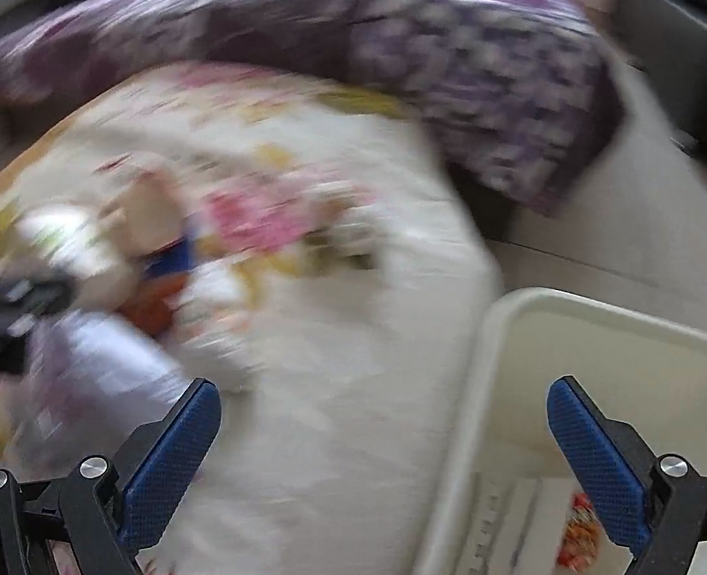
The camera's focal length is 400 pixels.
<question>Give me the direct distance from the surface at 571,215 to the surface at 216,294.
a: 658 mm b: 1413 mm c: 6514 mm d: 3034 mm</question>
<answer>a</answer>
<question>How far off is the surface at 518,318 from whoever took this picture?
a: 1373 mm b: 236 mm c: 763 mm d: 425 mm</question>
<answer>b</answer>
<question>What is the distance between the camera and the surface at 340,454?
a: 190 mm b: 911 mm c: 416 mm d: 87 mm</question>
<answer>a</answer>
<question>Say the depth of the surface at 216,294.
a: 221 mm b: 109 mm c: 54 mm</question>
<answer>a</answer>
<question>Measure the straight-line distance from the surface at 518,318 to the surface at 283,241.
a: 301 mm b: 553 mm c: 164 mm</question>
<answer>c</answer>
